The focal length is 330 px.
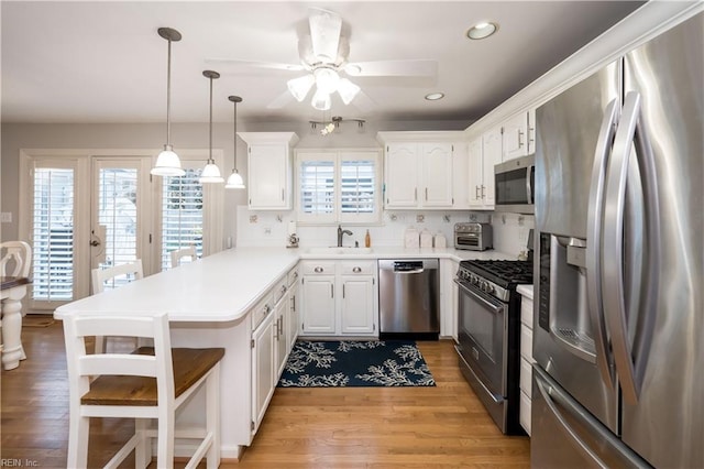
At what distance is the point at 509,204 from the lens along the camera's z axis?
2.56 m

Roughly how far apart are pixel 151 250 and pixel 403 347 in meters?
3.28

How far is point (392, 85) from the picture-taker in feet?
9.56

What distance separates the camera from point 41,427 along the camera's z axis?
6.72 feet

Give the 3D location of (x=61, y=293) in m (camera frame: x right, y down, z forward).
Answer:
(-3.68, 0.74, 4.20)

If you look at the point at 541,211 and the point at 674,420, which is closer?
the point at 674,420

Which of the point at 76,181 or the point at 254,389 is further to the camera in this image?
the point at 76,181

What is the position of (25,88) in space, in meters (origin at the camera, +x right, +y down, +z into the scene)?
(-3.02, -1.35, 3.07)

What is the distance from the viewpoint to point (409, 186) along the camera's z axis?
3756 millimetres

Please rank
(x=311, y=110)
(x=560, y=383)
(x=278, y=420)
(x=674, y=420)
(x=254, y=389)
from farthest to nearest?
(x=311, y=110)
(x=278, y=420)
(x=254, y=389)
(x=560, y=383)
(x=674, y=420)

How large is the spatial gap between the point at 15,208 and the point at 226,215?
2.62 m

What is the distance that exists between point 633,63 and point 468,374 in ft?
7.36

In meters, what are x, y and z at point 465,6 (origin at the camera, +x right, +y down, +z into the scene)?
(0.63, -1.26, 1.83)

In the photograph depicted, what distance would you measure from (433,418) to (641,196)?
1.85 meters

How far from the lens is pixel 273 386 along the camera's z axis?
2.24 metres

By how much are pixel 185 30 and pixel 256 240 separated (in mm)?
2475

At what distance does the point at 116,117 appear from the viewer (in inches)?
154

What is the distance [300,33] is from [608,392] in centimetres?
230

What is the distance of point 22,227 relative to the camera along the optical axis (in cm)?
415

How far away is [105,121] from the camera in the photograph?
4.07 m

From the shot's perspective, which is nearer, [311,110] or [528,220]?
[528,220]

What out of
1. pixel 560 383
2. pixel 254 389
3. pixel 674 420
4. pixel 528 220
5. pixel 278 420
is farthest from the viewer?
pixel 528 220

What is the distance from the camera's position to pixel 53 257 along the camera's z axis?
4.18 m
